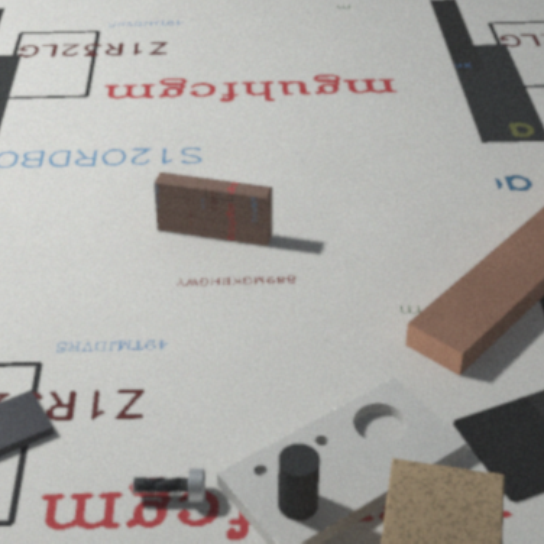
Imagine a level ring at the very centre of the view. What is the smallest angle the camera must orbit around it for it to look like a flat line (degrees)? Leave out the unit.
40
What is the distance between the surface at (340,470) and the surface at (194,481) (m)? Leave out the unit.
0.067
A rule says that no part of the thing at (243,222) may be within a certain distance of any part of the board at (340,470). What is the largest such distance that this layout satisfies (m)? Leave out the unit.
0.131
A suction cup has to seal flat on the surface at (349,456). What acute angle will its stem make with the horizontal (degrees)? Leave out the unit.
90
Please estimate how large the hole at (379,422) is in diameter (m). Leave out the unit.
0.026
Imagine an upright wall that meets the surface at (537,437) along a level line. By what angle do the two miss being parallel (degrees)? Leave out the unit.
90
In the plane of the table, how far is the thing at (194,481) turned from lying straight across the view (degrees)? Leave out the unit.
1
